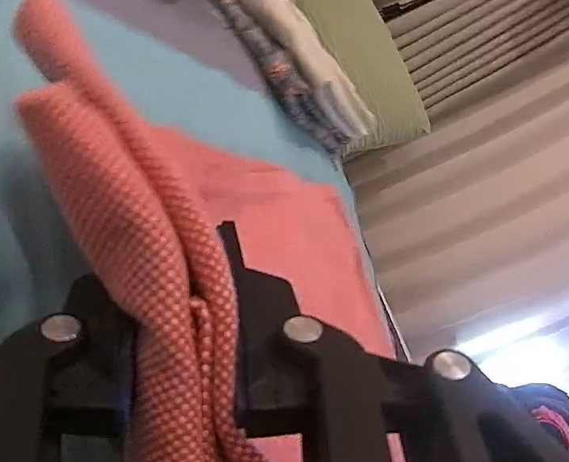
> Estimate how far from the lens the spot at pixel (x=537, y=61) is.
Its depth is about 126 cm.
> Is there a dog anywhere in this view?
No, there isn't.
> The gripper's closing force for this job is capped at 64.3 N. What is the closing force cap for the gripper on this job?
64.3 N
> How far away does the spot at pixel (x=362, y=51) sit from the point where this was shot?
About 124 cm from the camera.
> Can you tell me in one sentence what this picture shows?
A black gripper holds a piece of textured coral-pink fabric above a bed-like surface, with more cloth and a green pillow-like item nearby.
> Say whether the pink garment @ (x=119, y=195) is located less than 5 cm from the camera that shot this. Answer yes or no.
no
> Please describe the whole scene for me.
A black gripper with round silver fasteners is pinching a folded, textured coral-pink cloth, and more pink fabric lies flat on a blue surface behind it. Towards the top are a stack of folded fabrics, one of them patterned, and a green pillow-like item. Pale, pleated curtain-like material hangs along the right side, with a bright light near the lower right corner.
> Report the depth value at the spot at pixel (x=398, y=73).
Looks like 125 cm.
